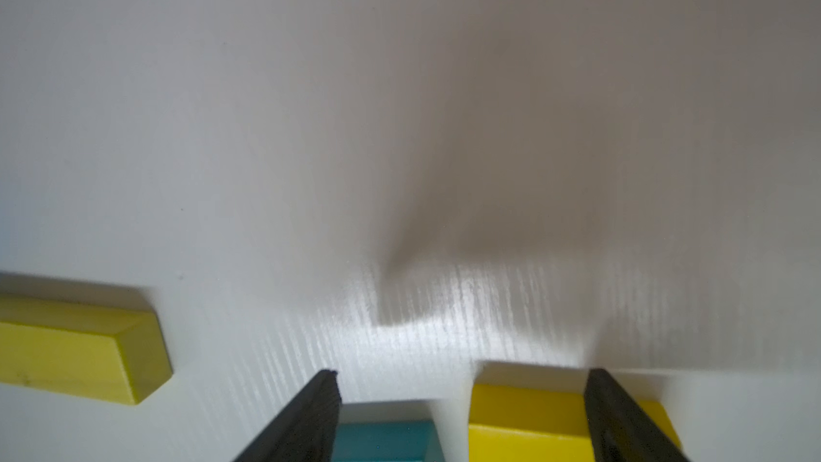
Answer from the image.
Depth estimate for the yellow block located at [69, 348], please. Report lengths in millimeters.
115 millimetres
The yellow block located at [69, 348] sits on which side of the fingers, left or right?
Left
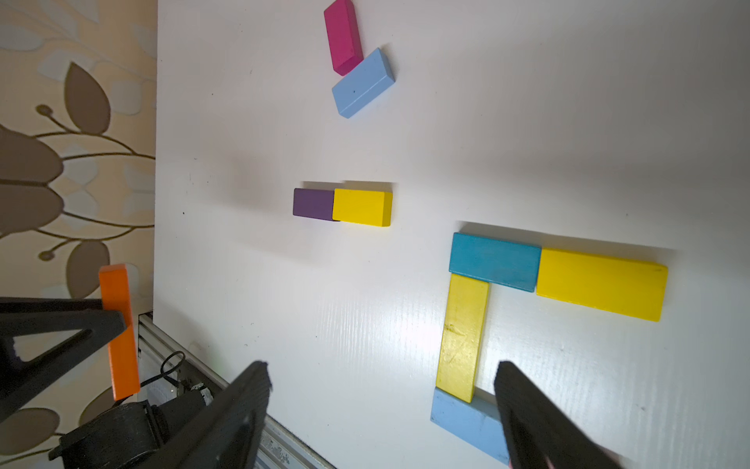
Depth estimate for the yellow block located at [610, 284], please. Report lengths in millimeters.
155 millimetres
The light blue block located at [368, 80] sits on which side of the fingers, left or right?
Left
